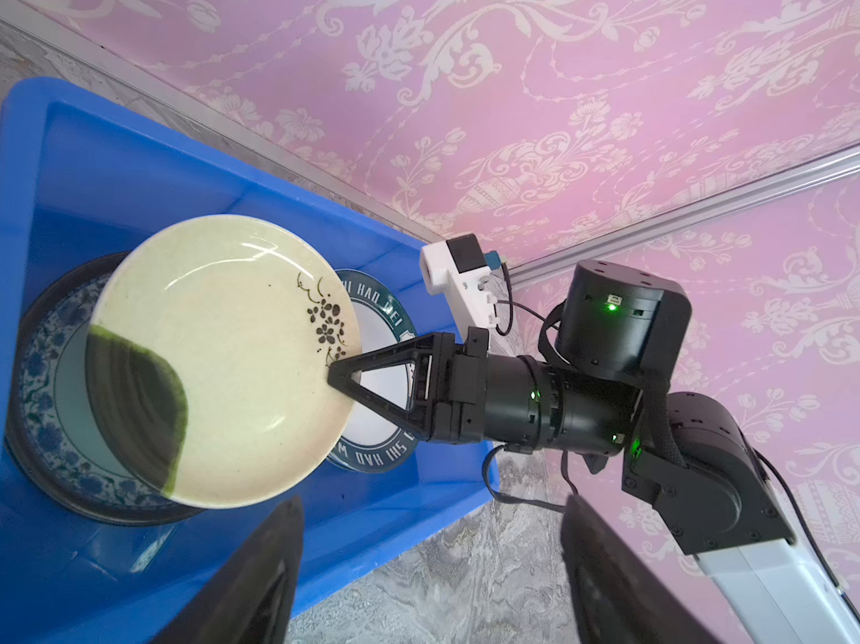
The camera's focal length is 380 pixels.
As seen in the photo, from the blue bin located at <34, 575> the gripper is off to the right.
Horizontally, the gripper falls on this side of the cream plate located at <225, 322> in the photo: right
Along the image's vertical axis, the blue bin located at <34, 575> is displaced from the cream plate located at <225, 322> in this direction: down.
